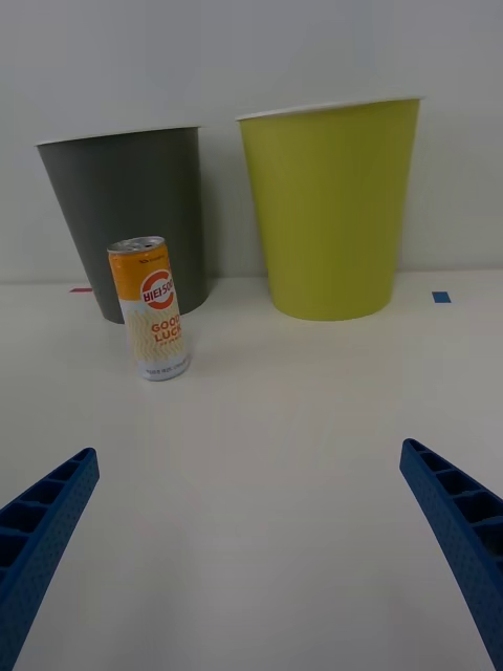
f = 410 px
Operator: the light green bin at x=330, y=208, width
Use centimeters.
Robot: Maybe 17.1 cm.
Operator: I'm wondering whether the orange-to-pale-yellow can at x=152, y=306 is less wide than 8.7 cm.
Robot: Yes.
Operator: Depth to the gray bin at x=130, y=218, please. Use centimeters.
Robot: 48.5 cm.
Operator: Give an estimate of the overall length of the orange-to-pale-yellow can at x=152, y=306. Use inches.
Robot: close to 5.5 in
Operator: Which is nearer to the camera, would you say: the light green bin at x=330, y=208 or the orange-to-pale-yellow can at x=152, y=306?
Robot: I'd say the orange-to-pale-yellow can.
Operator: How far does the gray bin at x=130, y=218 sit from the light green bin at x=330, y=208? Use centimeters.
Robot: Roughly 23.2 cm.
